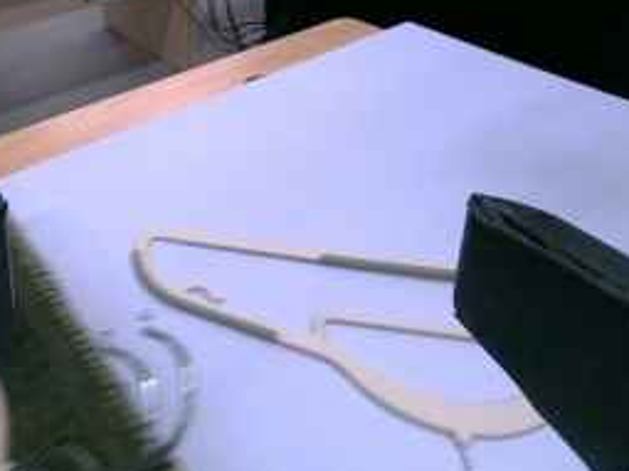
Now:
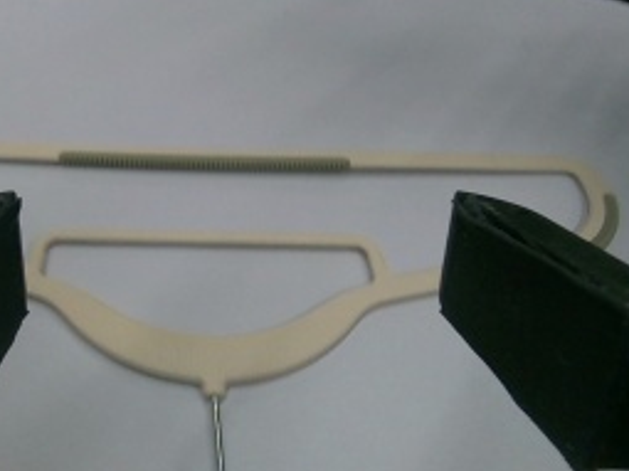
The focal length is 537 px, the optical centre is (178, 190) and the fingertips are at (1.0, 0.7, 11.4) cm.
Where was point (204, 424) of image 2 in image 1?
[457, 463]
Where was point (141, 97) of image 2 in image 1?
[370, 214]
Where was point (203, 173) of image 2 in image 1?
[427, 279]
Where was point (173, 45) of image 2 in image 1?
[386, 170]
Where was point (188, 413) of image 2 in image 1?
[445, 454]
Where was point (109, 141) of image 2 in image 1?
[353, 248]
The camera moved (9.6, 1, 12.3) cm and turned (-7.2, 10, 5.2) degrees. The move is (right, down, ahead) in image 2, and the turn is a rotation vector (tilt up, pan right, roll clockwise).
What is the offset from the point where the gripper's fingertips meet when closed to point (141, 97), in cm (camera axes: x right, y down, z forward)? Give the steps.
Match in image 1: (370, 214)
Lens distortion: small
Corrected for the turn = (370, 214) rotated by (7.2, -10, -5.2) degrees = (268, 134)
Parallax in x = 268 - 141 = 127 px
Pixels from centre = 268 - 178 = 90 px
Depth = (focal length * move right - pixels from centre * move ahead) / parallax = (537 * 9.6 - 90 * 12.3) / 127 = (5155.2 - 1107) / 127 = 4048.2 / 127 = 31.9 cm
Right of the camera = (x - centre x) * depth / focal length = (141 - 178) * 31.9 / 537 = -2.2 cm
Down from the camera = (y - centre y) * depth / focal length = (97 - 190) * 31.9 / 537 = -5.5 cm
From the fingertips = (right, down, depth) - fingertips = (-2.2, -5.5, 31.9) - (1.0, 0.7, 11.4) = (-3.2, -6.2, 20.5) cm
Would closing now pinch that exact spot? no
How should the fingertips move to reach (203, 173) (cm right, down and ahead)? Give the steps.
Match in image 1: (427, 279)
Lens distortion: small
Corrected for the turn = (427, 279) rotated by (7.2, -10, -5.2) degrees = (322, 190)
Parallax in x = 322 - 203 = 119 px
Pixels from centre = 322 - 178 = 144 px
Depth = (focal length * move right - pixels from centre * move ahead) / parallax = (537 * 9.6 - 144 * 12.3) / 119 = (5155.2 - 1771.2) / 119 = 3384 / 119 = 28.4 cm
Right of the camera = (x - centre x) * depth / focal length = (203 - 178) * 28.4 / 537 = 1.3 cm
Down from the camera = (y - centre y) * depth / focal length = (173 - 190) * 28.4 / 537 = -0.9 cm
From the fingertips = (right, down, depth) - fingertips = (1.3, -0.9, 28.4) - (1.0, 0.7, 11.4) = (0.3, -1.6, 17.0) cm
Would closing now pinch that exact spot? no
